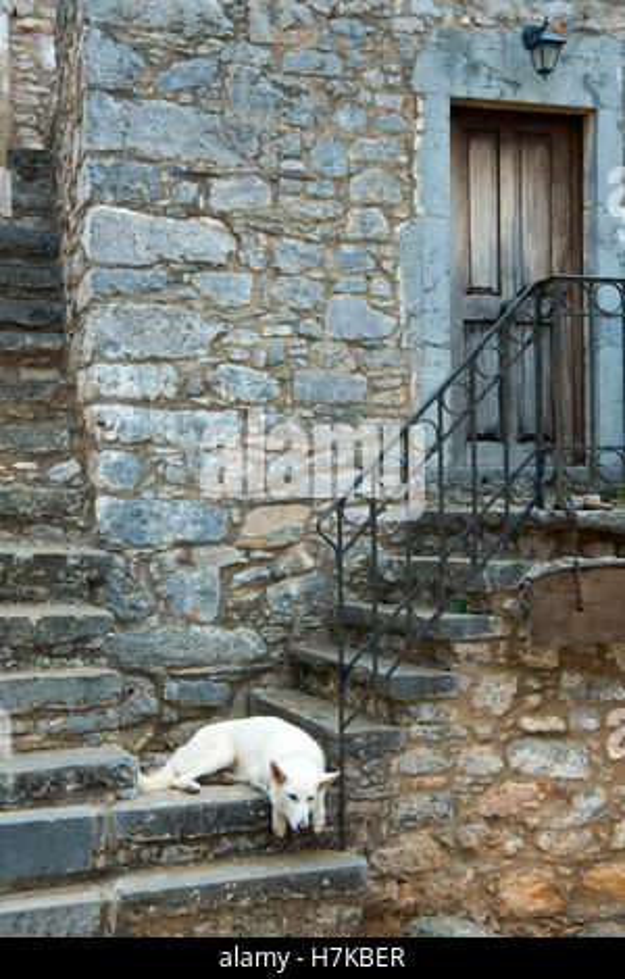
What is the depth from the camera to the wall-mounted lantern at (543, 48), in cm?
556.2
